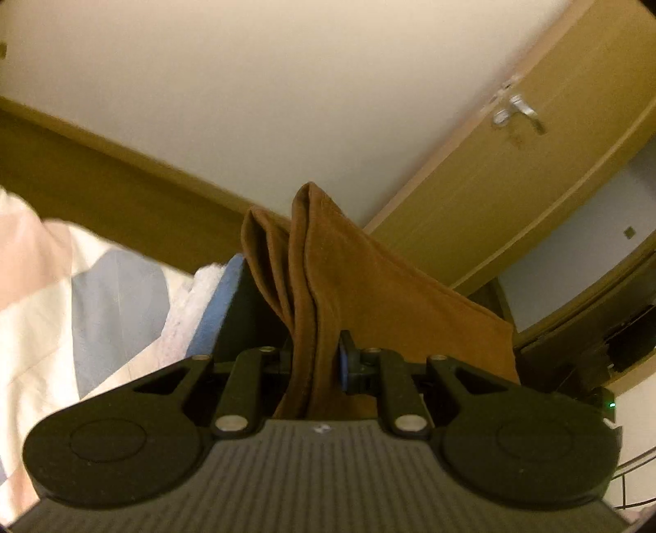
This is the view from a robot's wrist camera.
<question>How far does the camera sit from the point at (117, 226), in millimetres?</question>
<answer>Around 941mm</answer>
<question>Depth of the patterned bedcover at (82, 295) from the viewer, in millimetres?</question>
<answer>Around 239mm</answer>
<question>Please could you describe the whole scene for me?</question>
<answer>The photo shows a room seen at a tilted angle, with a black gripper in the foreground and a folded brown cloth standing up at its fingers. A bedcover with pink, grey and white shapes lies on the left. Behind them are a pale wall, a wooden floor and a light wooden door with a metal handle.</answer>
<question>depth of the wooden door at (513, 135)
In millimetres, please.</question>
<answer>Around 696mm</answer>
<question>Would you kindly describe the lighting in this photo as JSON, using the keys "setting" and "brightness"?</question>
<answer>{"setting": "indoor", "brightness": "somewhat dim"}</answer>
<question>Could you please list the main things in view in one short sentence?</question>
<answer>A black gripper, a folded brown cloth, a patterned bedcover, a wooden door with a metal handle, and a pale wall are in view.</answer>
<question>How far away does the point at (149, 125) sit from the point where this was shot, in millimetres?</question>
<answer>Around 906mm</answer>
